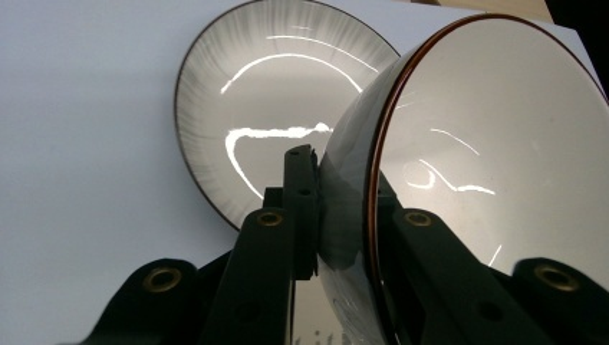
Based on this photo, what's the distance between the brown-rimmed bowl at 487,157 and the plate at 244,108? roughly 146 mm
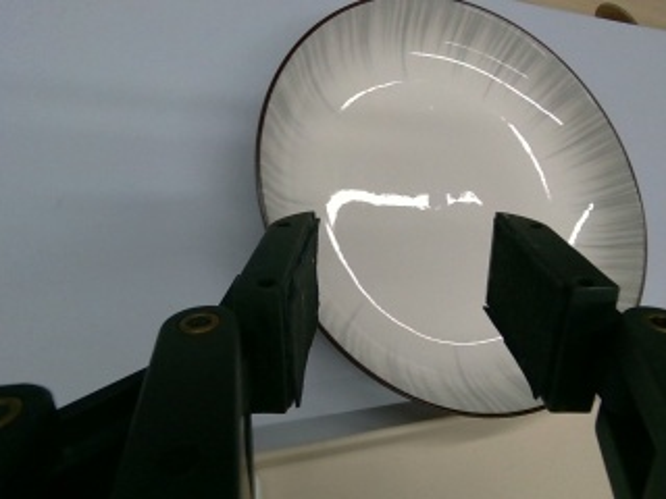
Based on this photo, what's the distance between pixel 132,260 and the plate at 454,196? roughly 137 mm
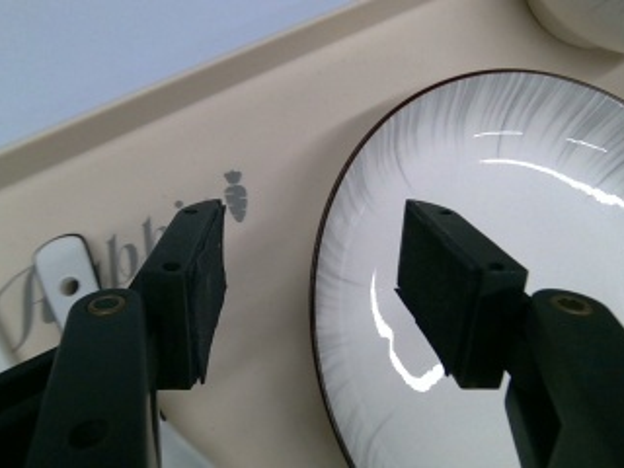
Based on this photo, what's the distance between pixel 0,227 and the plate at 556,195? roughly 225 mm
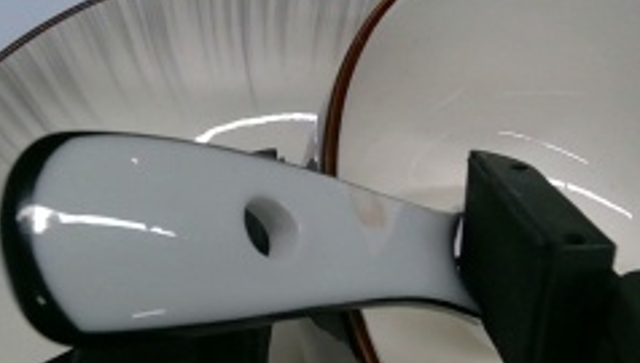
Based on this photo, what's the distance between pixel 17,337 and the grey-streaked plate at 98,79? roughly 58 mm
